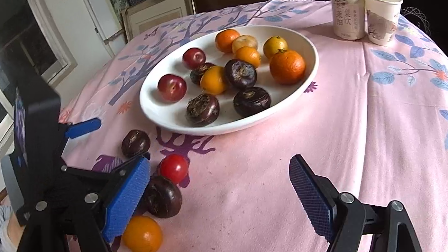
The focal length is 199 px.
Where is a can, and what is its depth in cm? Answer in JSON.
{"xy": [347, 17], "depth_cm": 26.2}
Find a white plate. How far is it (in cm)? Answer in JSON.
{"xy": [310, 70], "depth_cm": 21.1}
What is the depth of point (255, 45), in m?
0.299
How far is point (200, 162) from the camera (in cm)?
20.4
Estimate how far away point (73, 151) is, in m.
0.282
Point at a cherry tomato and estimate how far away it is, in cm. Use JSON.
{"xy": [173, 168], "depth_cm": 17.8}
